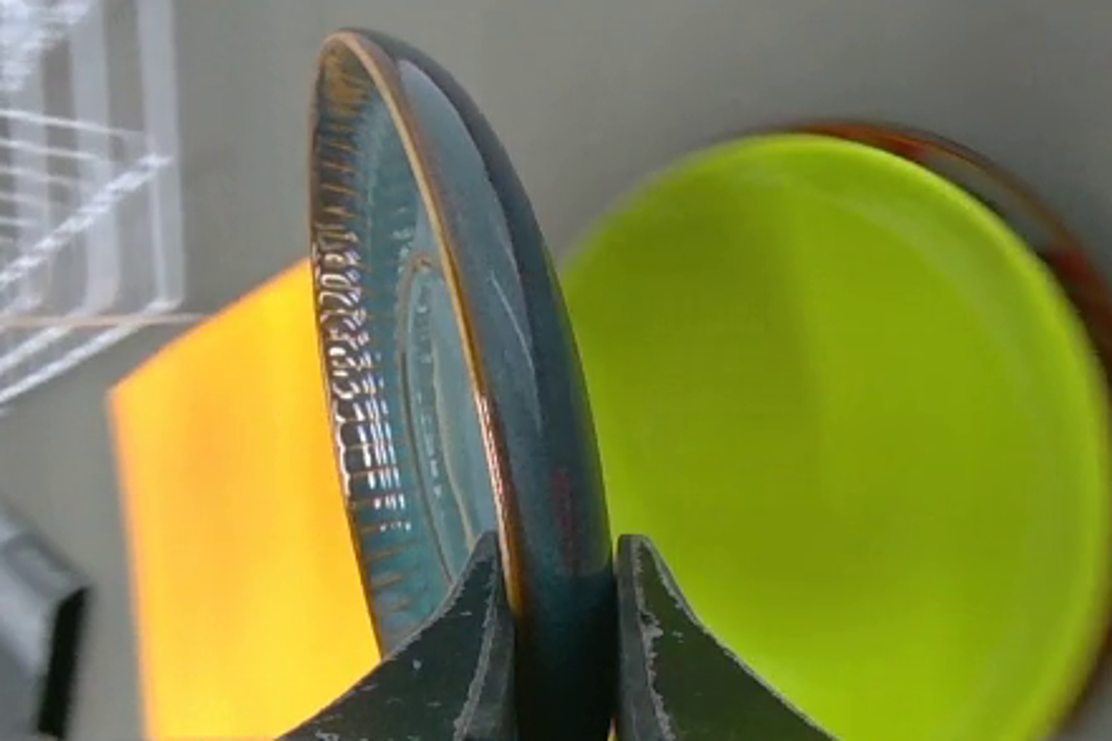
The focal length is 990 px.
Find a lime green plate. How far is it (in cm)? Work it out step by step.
Pixel: (858, 437)
Edges: (629, 197), (1092, 661)
Span in pixels = sqrt((1092 - 629)**2 + (661 - 197)**2) = 655 px
Physical span ~ 14.1 cm
Distance from the camera = focal length * physical span / span in pixels = 990 * 14.1 / 655 = 21.3 cm
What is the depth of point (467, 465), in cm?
19.2
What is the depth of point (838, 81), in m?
0.23
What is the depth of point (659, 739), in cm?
7.7
